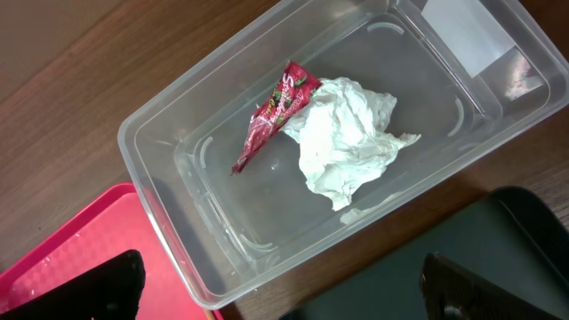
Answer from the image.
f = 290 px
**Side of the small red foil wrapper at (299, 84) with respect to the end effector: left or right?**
right

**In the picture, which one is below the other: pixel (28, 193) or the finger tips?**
the finger tips

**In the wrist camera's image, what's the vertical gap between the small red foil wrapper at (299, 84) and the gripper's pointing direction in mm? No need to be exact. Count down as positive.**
-18

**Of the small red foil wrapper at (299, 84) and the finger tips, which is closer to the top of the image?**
the small red foil wrapper at (299, 84)

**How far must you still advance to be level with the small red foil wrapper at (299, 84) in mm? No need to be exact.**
229

